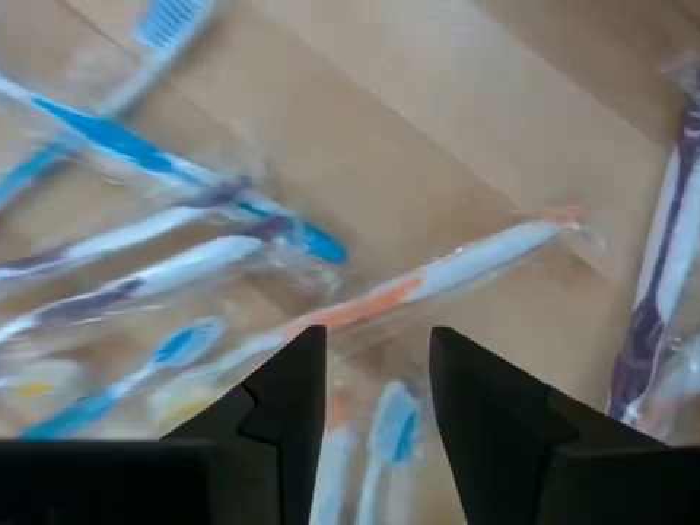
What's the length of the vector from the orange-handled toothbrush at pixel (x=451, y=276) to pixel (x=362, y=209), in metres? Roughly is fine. About 0.04m.
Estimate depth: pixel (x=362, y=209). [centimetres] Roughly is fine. About 18cm.
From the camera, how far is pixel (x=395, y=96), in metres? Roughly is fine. About 0.17m.
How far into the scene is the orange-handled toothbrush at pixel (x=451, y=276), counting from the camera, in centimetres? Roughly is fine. About 18cm.
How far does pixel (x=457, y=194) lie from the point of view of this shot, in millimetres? About 174mm.
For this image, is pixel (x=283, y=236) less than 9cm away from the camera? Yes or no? No.
